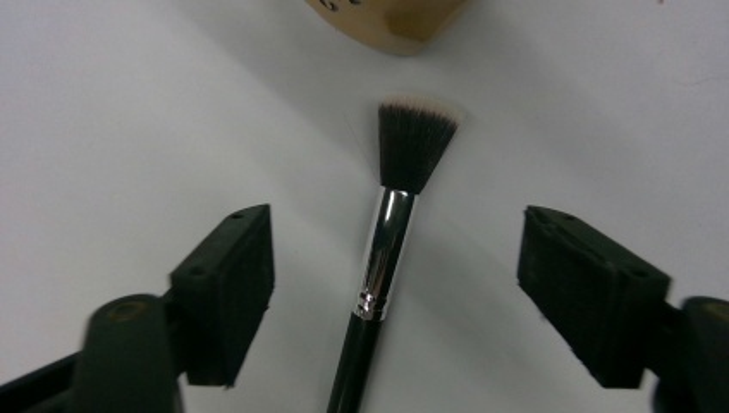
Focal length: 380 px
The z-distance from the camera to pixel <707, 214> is 13 centimetres.
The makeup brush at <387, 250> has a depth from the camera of 13 centimetres.
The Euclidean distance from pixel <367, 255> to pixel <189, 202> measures 7 centimetres.
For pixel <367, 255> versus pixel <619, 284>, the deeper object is pixel <367, 255>.
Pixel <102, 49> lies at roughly 13 centimetres from the camera.
